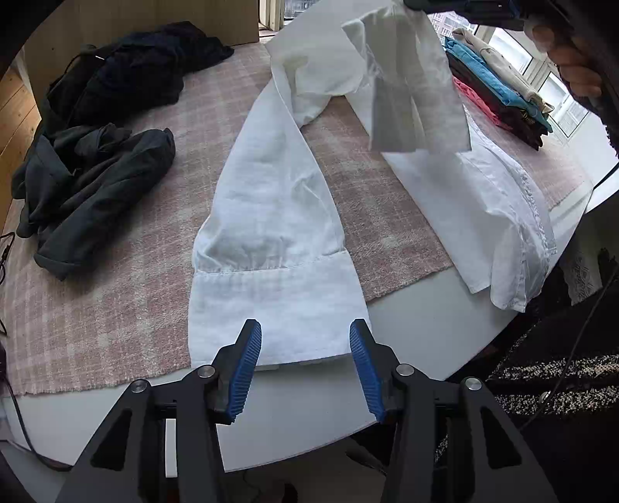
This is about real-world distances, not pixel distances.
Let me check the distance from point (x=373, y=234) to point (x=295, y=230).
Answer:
5.4 centimetres
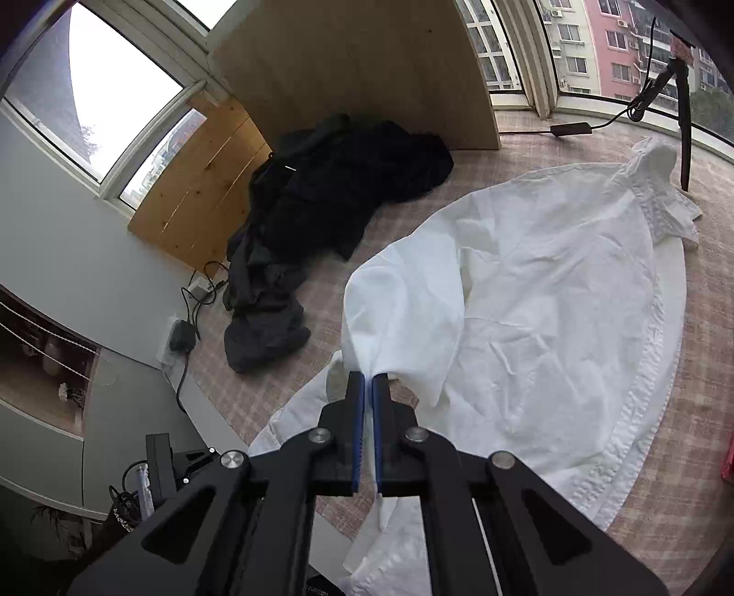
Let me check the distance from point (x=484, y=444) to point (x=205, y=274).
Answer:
67.5 centimetres
